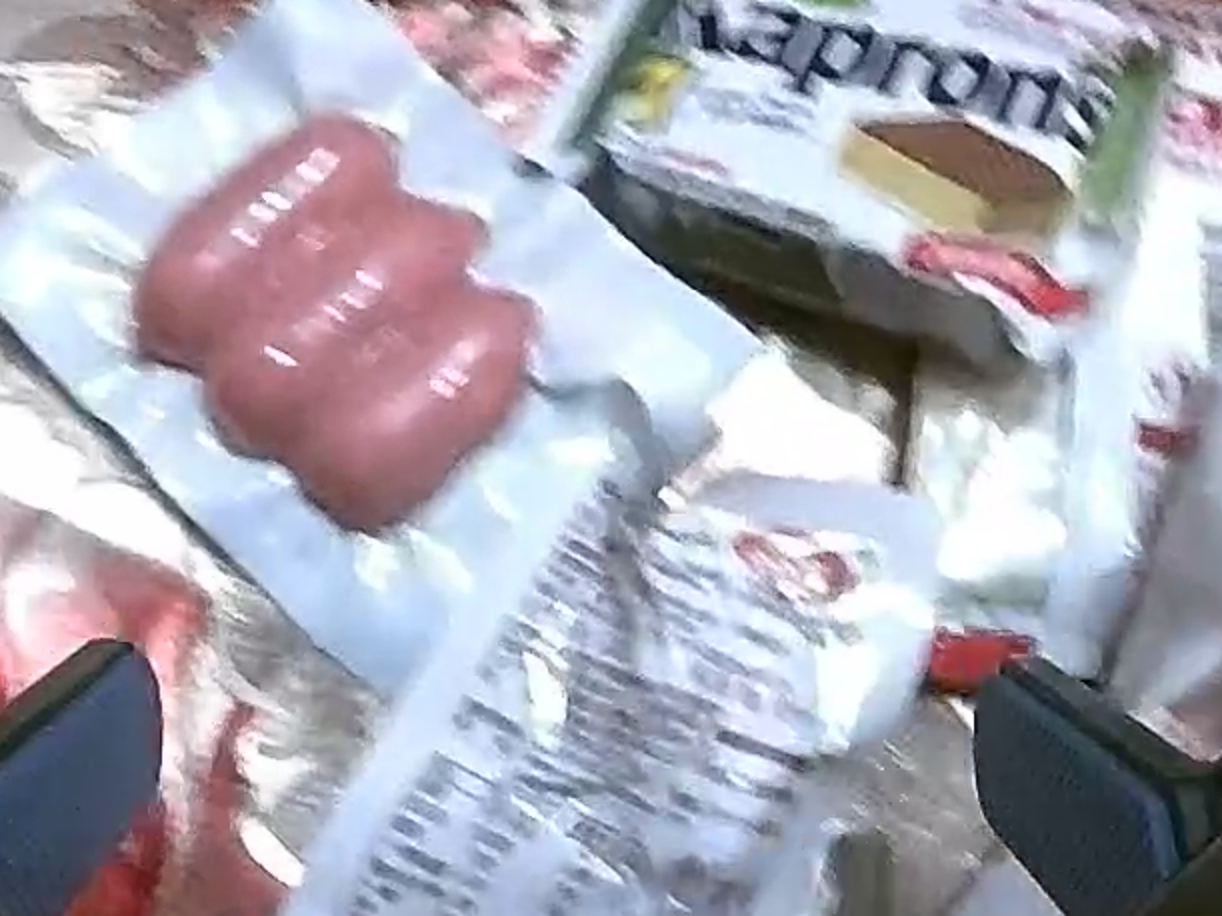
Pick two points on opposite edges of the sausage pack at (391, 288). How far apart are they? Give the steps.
Physical size ≈ 6.5 cm
Edges: (177, 503), (518, 162)
Size in pixels = √((518 - 177)² + (503 - 162)²) = 482 px
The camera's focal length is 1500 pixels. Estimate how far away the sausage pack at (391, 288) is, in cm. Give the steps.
Distance = focal length · physical size / size in pixels = 1500 · 6.5 / 482 = 20.2 cm
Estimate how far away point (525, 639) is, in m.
0.176
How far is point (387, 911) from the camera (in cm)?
16.7
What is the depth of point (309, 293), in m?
0.189
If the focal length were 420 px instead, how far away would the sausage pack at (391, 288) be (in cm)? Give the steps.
Distance = focal length · physical size / size in pixels = 420 · 6.5 / 482 = 5.7 cm
